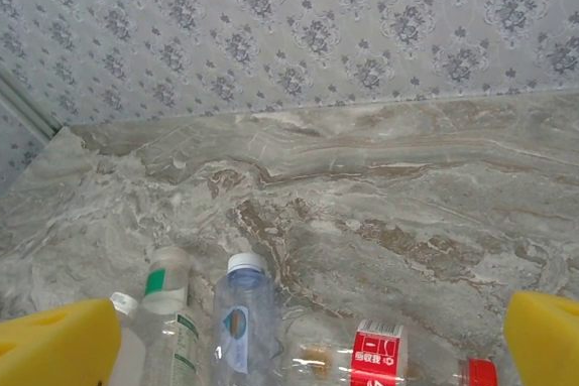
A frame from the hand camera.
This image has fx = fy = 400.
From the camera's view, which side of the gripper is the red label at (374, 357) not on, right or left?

left

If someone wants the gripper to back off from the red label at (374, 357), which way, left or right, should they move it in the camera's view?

left

